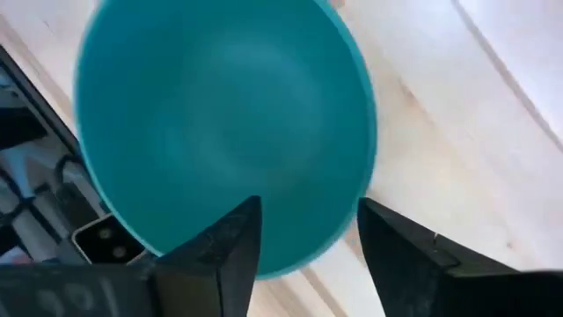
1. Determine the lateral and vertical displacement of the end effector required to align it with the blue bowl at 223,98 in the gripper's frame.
left by 4.6 cm, then up by 3.1 cm
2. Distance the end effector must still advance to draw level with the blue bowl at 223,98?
~7.6 cm
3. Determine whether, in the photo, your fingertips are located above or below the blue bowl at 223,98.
below
